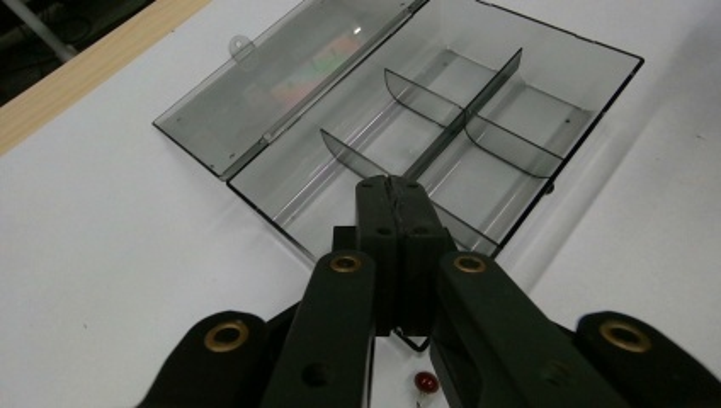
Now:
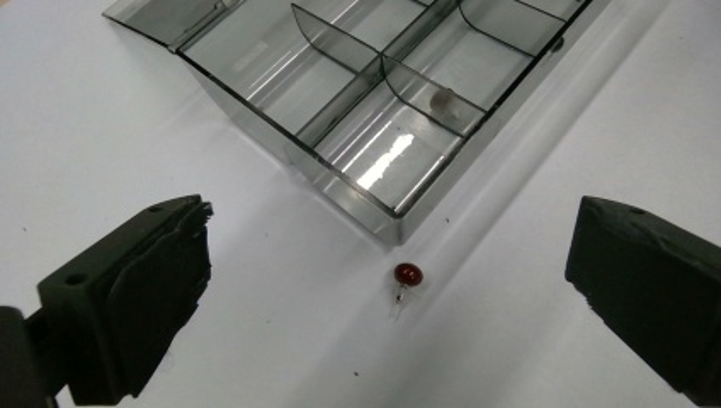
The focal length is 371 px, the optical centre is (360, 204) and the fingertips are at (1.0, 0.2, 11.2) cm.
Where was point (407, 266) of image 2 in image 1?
[426, 375]
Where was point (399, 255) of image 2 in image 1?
[418, 362]
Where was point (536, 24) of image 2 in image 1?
[530, 151]
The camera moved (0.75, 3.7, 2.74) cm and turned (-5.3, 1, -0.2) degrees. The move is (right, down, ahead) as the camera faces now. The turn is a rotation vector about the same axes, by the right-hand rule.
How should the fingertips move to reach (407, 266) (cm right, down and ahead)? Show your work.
Same point in image 1: (426, 375)
Lens distortion: small
Without the rotation = (426, 375) rotated by (5.3, -1, 0.2) degrees = (417, 335)
Disparity in y = 335 - 266 = 69 px
Pixels from centre = 335 - 204 = 131 px
Depth = (focal length × move down - pixels from centre × move ahead) / disparity = (371 × 3.7 - 131 × 2.74) / 69 = (1372.7 - 358.94) / 69 = 1013.76 / 69 = 14.7 cm
Right of the camera = (x - centre x) × depth / focal length = (407 - 360) × 14.7 / 371 = 1.9 cm
Down from the camera = (y - centre y) × depth / focal length = (266 - 204) × 14.7 / 371 = 2.5 cm
Offset = (right, down, depth) - fingertips = (1.9, 2.5, 14.7) - (1.0, 0.2, 11.2) = (0.9, 2.3, 3.5) cm
Would closing now pinch that exact spot? no
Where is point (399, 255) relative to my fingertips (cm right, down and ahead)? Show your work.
Same point in image 1: (418, 362)
Lens distortion: small
Without the rotation = (418, 362) rotated by (5.3, -1, 0.2) degrees = (409, 323)
Disparity in y = 323 - 255 = 68 px
Pixels from centre = 323 - 204 = 119 px
Depth = (focal length × move down - pixels from centre × move ahead) / disparity = (371 × 3.7 - 119 × 2.74) / 68 = (1372.7 - 326.06) / 68 = 1046.64 / 68 = 15.4 cm
Right of the camera = (x - centre x) × depth / focal length = (399 - 360) × 15.4 / 371 = 1.6 cm
Down from the camera = (y - centre y) × depth / focal length = (255 - 204) × 15.4 / 371 = 2.1 cm
Offset = (right, down, depth) - fingertips = (1.6, 2.1, 15.4) - (1.0, 0.2, 11.2) = (0.6, 1.9, 4.2) cm
Would closing now pinch that exact spot? no
